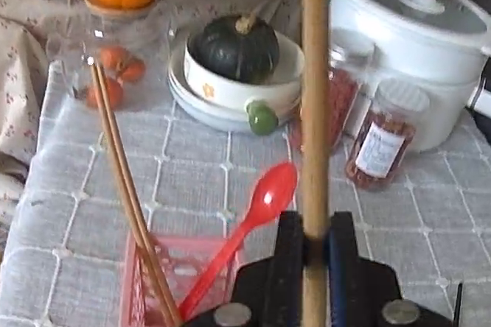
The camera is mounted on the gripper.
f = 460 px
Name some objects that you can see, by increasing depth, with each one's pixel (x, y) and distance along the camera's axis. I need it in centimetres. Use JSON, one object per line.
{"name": "red plastic spoon", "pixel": [273, 191], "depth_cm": 28.2}
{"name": "glass spice jar", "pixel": [351, 53], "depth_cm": 46.7}
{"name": "glass spice jar", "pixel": [392, 120], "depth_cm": 47.0}
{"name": "white ceramic bowl", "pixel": [281, 90], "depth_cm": 50.6}
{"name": "dark green pumpkin", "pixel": [243, 49], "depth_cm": 51.2}

